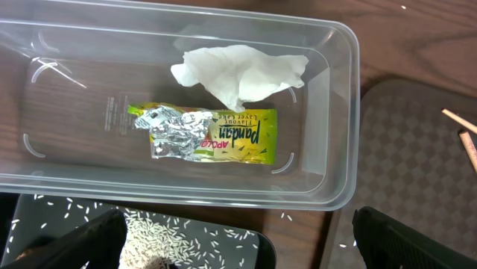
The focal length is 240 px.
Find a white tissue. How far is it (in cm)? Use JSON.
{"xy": [242, 75], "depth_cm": 20.6}
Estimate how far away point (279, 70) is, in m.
0.20
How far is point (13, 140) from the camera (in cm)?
25.1
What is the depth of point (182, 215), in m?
0.25
